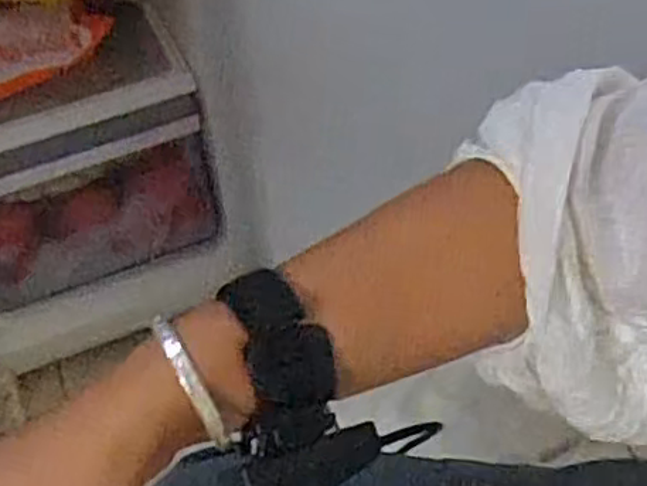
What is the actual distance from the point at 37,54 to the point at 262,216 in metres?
0.33

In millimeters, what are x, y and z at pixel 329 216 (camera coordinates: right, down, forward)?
(6, -34, 1028)

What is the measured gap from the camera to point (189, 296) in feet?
3.56

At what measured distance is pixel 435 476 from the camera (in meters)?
0.53

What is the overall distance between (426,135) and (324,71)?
0.514 ft

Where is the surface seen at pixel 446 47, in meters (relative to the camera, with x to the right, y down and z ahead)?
(0.120, -0.191, 0.796)

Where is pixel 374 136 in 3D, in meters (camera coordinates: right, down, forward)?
(0.057, -0.121, 0.922)

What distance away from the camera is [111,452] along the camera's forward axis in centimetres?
31.7

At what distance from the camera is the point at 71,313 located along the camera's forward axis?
40.37 inches

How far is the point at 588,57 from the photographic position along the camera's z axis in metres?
0.83

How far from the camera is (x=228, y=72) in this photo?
83.3cm

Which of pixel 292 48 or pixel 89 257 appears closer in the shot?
pixel 292 48

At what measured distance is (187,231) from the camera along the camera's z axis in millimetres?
1018

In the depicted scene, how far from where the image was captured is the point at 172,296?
42.43 inches

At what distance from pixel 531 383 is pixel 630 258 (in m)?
0.11

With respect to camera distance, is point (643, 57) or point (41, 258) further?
point (41, 258)

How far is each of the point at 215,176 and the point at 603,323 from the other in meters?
0.67

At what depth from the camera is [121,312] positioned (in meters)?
1.06

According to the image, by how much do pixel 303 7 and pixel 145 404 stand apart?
511 mm

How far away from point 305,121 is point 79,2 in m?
0.28

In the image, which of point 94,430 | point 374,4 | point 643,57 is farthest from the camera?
point 643,57

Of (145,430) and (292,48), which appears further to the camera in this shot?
(292,48)

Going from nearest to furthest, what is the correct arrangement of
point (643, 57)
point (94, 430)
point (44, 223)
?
point (94, 430), point (643, 57), point (44, 223)
